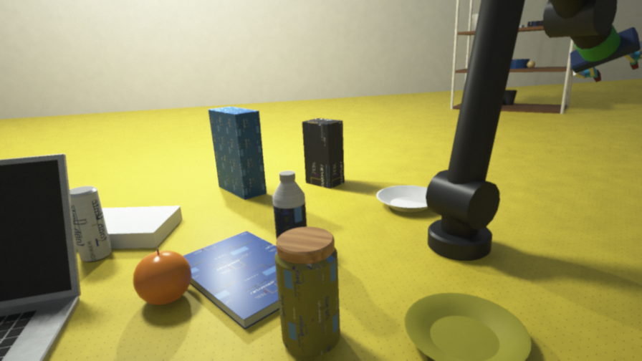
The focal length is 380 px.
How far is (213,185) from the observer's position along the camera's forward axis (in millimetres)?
1112

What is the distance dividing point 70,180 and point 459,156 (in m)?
1.19

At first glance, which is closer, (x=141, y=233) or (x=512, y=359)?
(x=512, y=359)

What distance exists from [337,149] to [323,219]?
25.1 centimetres

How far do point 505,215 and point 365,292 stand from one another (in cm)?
41.9

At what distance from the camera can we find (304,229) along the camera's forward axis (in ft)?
1.54

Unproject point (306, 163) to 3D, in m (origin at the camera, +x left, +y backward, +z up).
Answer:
(0.041, -1.067, 0.047)

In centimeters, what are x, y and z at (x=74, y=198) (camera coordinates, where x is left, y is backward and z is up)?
(42.6, -66.4, -3.2)

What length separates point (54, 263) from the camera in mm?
582

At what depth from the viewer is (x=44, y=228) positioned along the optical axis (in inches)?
22.92

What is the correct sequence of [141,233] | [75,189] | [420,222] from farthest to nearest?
[420,222]
[141,233]
[75,189]

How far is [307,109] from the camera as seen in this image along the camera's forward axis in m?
2.60

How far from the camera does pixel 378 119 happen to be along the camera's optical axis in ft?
6.75

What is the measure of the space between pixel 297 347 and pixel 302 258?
118 mm

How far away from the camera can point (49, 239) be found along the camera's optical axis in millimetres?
582

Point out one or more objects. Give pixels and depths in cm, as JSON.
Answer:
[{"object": "jar", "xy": [308, 291], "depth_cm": 42.5}, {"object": "book", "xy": [238, 277], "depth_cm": 60.5}, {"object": "plate", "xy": [404, 198], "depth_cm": 93.4}, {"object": "box", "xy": [238, 151], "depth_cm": 94.3}]

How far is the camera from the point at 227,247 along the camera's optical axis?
0.70m

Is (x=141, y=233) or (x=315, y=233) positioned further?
(x=141, y=233)
